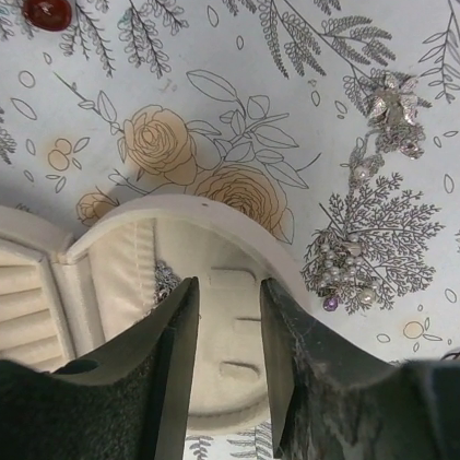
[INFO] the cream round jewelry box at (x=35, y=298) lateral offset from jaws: 8.1 cm left.
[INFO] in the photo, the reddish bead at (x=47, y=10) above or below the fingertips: Above.
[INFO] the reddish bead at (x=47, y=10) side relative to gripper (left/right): Left.
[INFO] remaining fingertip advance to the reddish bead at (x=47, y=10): 7.3 cm.
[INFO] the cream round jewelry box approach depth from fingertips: 1.0 cm.
